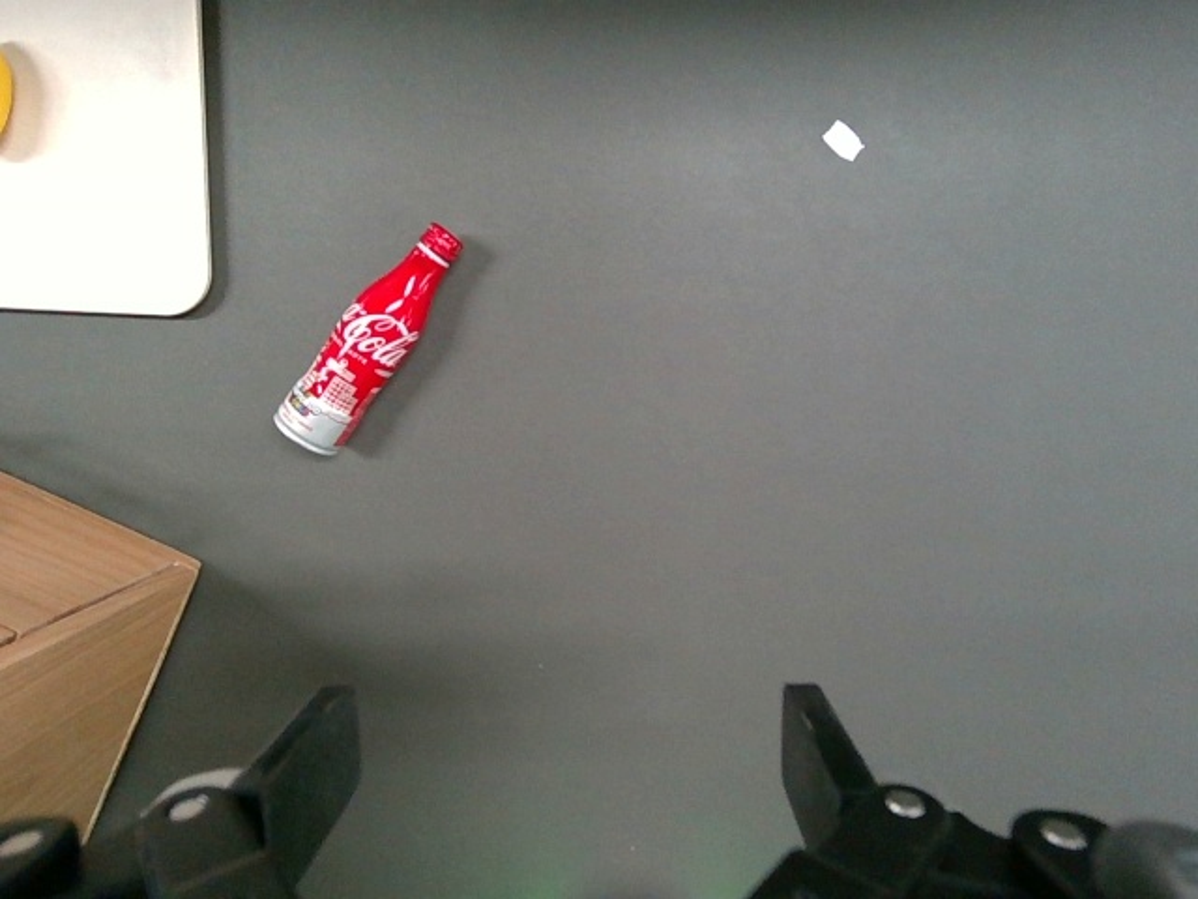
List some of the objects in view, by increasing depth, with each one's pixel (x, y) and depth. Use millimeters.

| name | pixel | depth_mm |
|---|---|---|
| wooden box | [92, 607] | 451 |
| red coca-cola bottle | [373, 336] | 512 |
| white board | [103, 171] | 537 |
| white paper piece | [841, 137] | 544 |

